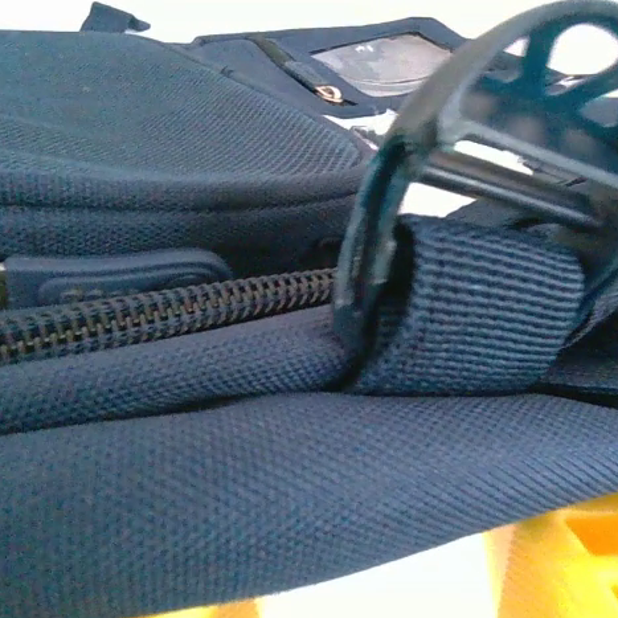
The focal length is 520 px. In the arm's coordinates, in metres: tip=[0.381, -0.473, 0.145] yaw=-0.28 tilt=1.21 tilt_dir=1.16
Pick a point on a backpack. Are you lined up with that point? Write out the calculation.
Backpack: at (219, 503)
Going straight down, the gripper lands at: (378, 477)
Error right in the picture ~ -0.029 m
Error up in the picture ~ -0.018 m
Picture right, in the arm's axes = (cos(yaw), sin(yaw)) = (cos(-0.28), sin(-0.28)) = (0.961, -0.276)
Picture up, in the arm's axes = (-sin(yaw), cos(yaw)) = (0.276, 0.961)
Move = error right * picture right + error up * picture up = -0.029 * (0.961, -0.276) + (-0.018) * (0.276, 0.961) = (-0.033, -0.009) m
Target = tip + move = (0.381, -0.473) + (-0.033, -0.009) = (0.348, -0.482) m
Distance to move = sqrt((-0.033)**2 + (-0.009)**2) = 0.034 m
Lined up (within 0.02 m)? 0.034 >= 0.02, so no
